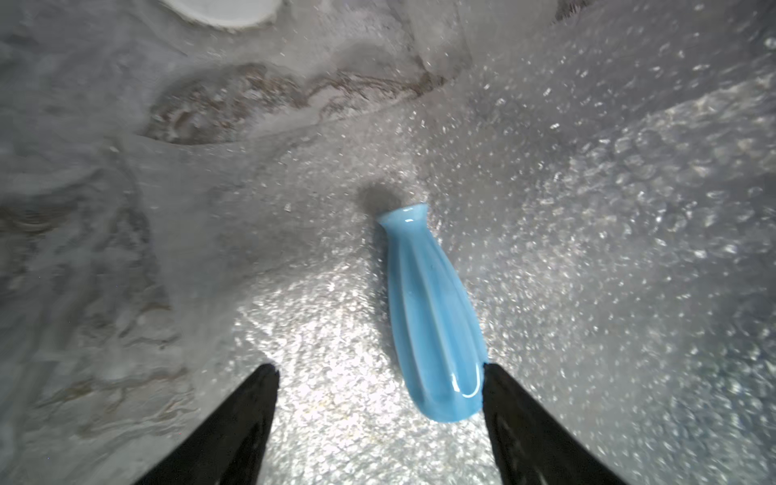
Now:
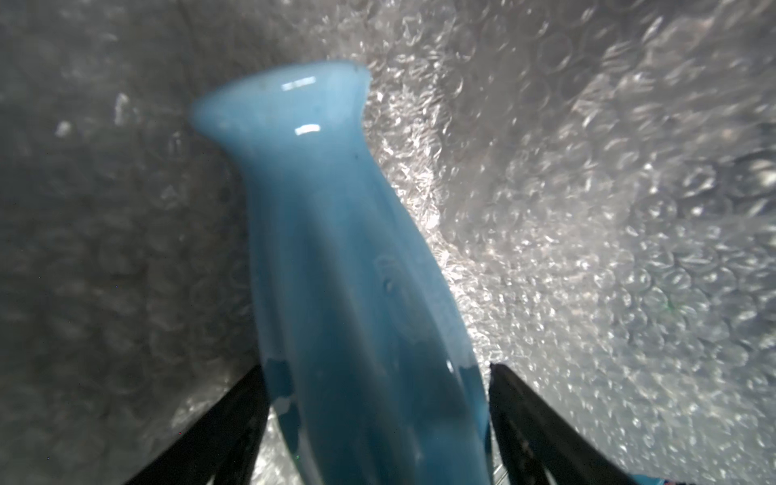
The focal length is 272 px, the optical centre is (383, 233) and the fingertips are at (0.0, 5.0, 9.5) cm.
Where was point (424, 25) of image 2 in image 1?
[451, 183]
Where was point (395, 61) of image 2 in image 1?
[440, 196]
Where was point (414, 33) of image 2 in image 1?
[447, 186]
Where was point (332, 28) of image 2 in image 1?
[415, 188]
